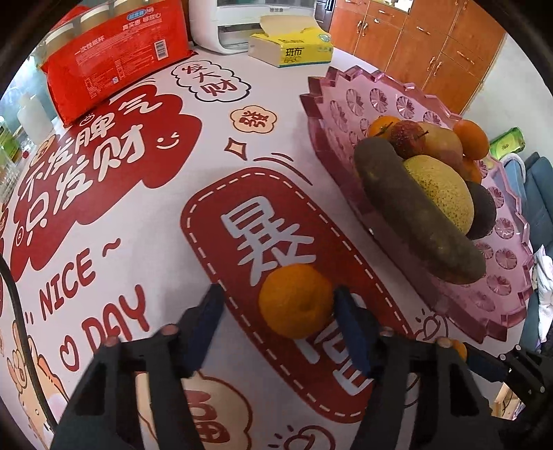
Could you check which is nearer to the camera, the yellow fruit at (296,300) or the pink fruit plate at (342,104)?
the yellow fruit
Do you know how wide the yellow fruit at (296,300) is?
about 38 millimeters
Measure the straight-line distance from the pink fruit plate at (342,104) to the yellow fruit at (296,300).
about 164 millimeters
